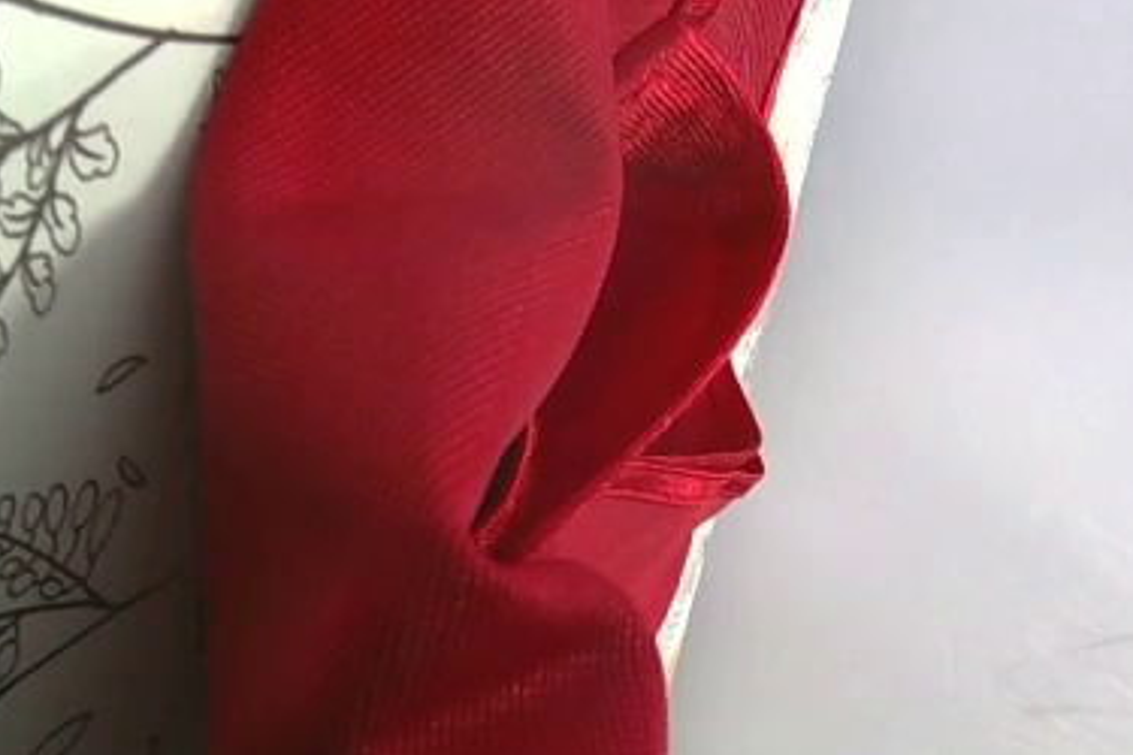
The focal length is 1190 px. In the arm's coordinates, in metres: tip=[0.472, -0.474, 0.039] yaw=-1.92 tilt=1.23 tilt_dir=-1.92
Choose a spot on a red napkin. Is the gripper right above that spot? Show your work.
Red napkin: at (490, 203)
Spot straight below the gripper: (406, 649)
Error right in the image ≈ -0.009 m (as if seen from straight overhead; perspective puts the point's pixel right of the landing spot)
Error up in the image ≈ 0.077 m
Image right, in the arm's axes = (cos(yaw), sin(yaw)) = (cos(-1.92), sin(-1.92)) = (-0.342, -0.940)
Image up, in the arm's axes = (-sin(yaw), cos(yaw)) = (0.940, -0.342)
Move = error right * image right + error up * image up = -0.009 * (-0.342, -0.940) + 0.077 * (0.940, -0.342) = (0.075, -0.018) m
New position = tip + move = (0.472, -0.474) + (0.075, -0.018) = (0.547, -0.492) m
Distance to move = sqrt(0.075^2 + (-0.018)^2) = 0.077 m
Lined up (within 0.02 m)? 0.077 >= 0.02, so no
